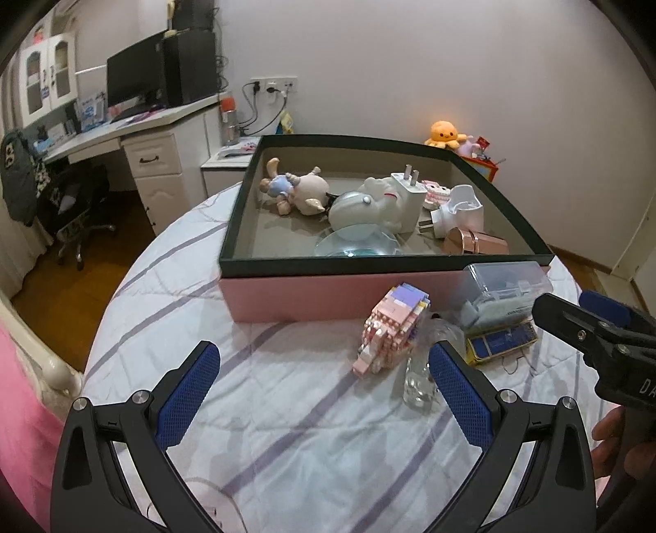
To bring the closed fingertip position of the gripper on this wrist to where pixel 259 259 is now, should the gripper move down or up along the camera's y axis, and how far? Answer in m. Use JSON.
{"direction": "up", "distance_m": 0.040}

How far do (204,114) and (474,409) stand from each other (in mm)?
1268

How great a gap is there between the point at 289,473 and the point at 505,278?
7.05 inches

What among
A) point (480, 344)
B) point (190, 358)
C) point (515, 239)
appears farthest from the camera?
point (515, 239)

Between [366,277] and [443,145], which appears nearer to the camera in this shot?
[366,277]

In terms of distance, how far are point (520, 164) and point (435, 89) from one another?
70.9cm

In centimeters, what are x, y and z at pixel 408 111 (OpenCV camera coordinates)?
(43.9, -80.2, 104.2)

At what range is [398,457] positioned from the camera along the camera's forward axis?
0.11m

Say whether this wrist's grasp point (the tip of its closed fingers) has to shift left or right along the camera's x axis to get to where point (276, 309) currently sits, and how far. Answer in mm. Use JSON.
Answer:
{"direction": "left", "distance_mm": 29}

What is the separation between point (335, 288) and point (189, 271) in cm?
13.1

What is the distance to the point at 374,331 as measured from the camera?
5.12 inches

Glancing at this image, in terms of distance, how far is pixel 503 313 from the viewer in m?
0.14

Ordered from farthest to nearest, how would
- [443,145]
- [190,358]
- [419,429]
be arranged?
1. [443,145]
2. [419,429]
3. [190,358]

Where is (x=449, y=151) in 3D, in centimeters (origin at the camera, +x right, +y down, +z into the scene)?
(19.2, -17.8, 31.4)

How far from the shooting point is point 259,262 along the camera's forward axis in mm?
136

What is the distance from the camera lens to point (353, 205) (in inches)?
7.81

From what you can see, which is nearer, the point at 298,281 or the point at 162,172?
the point at 298,281

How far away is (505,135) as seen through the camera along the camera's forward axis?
0.99m

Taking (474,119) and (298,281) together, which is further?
(474,119)

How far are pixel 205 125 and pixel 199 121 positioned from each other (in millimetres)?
63

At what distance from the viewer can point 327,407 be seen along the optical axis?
5.23 inches

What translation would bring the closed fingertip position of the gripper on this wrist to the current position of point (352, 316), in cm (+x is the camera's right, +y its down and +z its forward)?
(2.2, -0.2, 4.4)

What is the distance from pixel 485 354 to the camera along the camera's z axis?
14.6 cm

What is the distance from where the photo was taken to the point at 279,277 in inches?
5.59

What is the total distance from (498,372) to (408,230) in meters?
0.16

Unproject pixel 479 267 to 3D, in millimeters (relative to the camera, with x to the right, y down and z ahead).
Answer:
(103, -2, 143)

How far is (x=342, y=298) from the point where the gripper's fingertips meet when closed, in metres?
0.04
